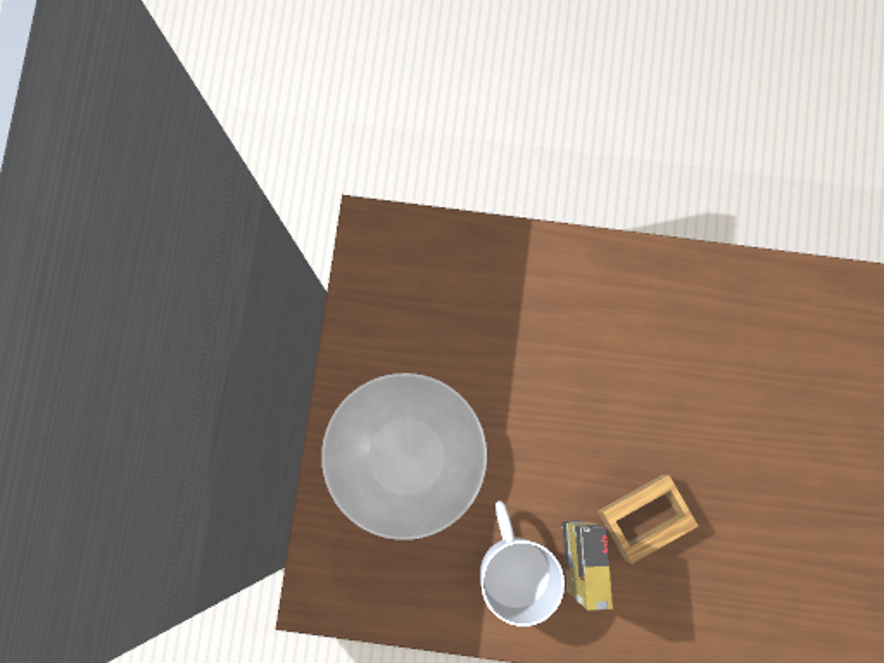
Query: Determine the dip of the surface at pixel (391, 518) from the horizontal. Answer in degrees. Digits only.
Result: 49
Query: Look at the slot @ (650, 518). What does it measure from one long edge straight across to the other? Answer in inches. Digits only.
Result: 1.3
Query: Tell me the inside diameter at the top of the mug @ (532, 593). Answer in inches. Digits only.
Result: 3.2
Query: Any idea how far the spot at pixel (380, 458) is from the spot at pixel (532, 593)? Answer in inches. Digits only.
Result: 9.0
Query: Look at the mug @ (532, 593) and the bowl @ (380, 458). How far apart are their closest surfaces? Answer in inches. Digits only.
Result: 0.9
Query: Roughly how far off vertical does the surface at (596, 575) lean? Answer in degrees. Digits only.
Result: 90
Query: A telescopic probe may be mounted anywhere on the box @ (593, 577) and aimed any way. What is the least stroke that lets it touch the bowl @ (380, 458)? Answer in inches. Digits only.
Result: 4.0
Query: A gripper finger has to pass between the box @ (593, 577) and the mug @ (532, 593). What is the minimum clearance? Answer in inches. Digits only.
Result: 0.6
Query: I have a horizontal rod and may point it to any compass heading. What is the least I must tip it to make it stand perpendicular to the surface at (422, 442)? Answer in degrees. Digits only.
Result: 90
